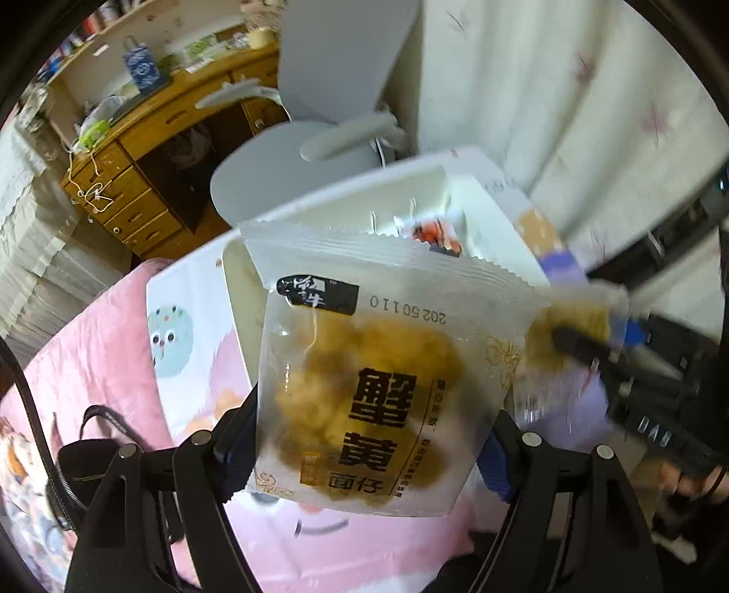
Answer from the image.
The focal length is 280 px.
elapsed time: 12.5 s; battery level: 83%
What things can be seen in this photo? There are black gripper fingers, a snack packet, a white tray, a patterned table covering, a grey chair, a wooden desk and pale curtains.
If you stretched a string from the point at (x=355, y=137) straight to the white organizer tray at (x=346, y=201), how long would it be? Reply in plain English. Estimated: 223 mm.
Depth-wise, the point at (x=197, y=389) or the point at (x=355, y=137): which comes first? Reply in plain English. The point at (x=197, y=389) is closer to the camera.
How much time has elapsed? 12.5 s
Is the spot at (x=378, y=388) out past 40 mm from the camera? Yes.
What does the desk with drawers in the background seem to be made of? Wood
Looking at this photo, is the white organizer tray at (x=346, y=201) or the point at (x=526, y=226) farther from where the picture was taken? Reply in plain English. It would be the point at (x=526, y=226).
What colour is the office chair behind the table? The office chair is grey.
